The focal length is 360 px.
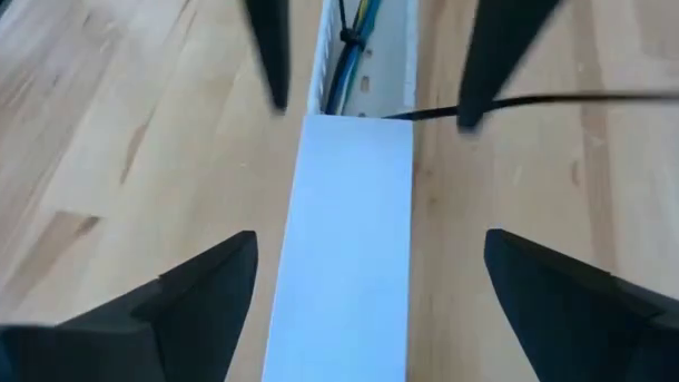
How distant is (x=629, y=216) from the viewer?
194mm

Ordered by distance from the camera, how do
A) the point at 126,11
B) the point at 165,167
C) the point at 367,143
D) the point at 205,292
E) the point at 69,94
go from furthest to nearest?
the point at 126,11 > the point at 69,94 > the point at 165,167 > the point at 367,143 > the point at 205,292

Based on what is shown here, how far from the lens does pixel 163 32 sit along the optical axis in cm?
25.4

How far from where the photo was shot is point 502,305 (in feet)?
0.316

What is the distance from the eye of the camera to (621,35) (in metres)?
0.240

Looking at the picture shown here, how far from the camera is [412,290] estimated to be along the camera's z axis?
18.3cm

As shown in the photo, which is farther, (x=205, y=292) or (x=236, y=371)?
(x=236, y=371)

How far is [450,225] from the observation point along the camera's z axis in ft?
0.640

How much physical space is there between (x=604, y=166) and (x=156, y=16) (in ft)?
1.020

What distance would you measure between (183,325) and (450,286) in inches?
5.78

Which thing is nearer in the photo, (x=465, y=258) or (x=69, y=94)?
(x=465, y=258)

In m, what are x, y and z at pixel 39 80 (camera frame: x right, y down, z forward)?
(-0.201, -0.074, 0.241)

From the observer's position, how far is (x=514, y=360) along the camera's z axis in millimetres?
170

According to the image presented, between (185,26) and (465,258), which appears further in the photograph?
(185,26)

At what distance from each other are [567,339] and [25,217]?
26.0cm

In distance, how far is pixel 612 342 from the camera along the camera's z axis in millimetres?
63

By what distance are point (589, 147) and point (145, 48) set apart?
29.2cm

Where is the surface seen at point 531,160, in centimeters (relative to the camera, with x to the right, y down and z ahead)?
(11.1, -1.7, 20.8)

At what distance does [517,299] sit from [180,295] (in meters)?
0.077

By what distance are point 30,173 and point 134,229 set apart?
8.0 cm

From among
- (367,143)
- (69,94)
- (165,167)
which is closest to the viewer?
(367,143)

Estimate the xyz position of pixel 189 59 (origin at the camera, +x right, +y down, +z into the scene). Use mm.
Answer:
(-101, -88, 243)

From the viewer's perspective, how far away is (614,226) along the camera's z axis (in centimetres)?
19.2
